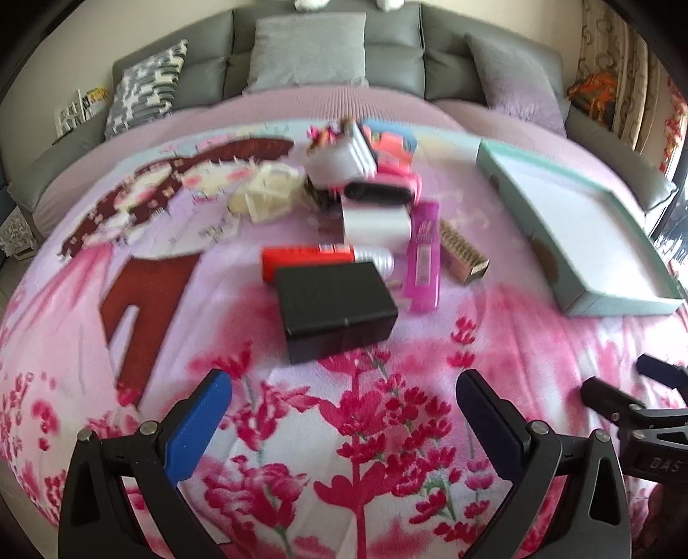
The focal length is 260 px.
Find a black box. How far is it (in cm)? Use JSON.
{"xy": [335, 309], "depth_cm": 11.2}
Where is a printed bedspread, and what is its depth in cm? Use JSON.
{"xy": [352, 455], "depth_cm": 9.4}
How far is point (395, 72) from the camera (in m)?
0.694
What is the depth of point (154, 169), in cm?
26.3
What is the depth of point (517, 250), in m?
0.178
